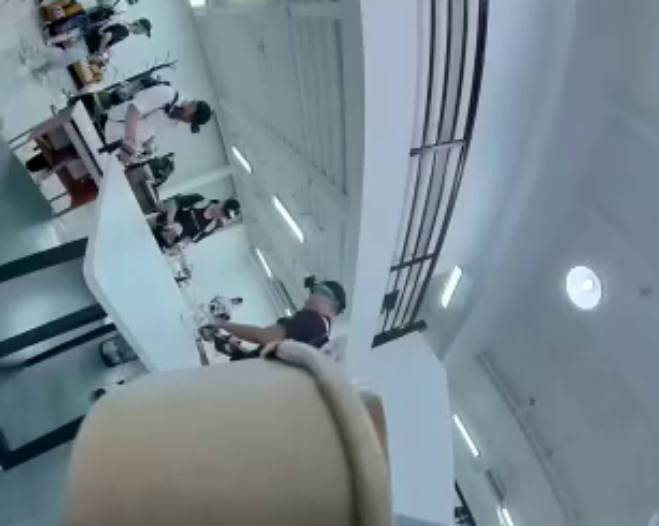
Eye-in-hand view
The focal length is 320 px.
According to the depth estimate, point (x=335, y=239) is 4.75 m from the camera.
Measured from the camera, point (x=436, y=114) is 3.28 m away.
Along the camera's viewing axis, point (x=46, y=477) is 0.72 m out.
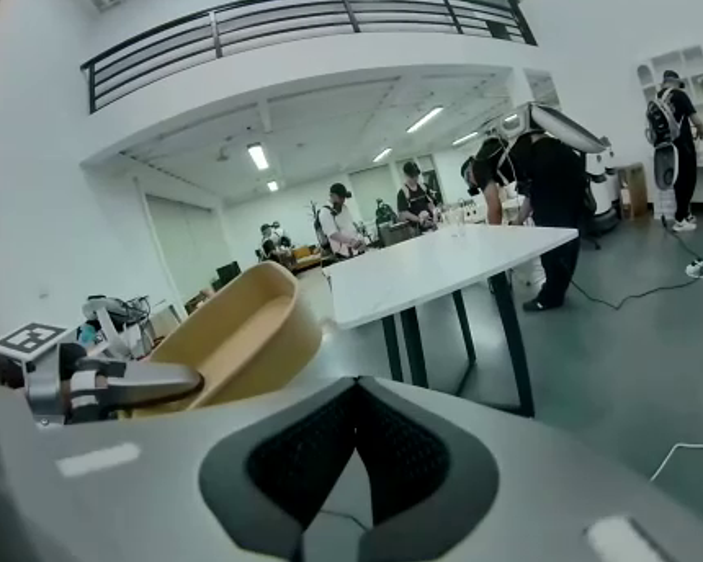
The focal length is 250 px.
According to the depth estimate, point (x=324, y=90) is 2.71 m from the camera.
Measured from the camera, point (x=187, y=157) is 3.26 m away.
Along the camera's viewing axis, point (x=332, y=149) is 4.47 m out.
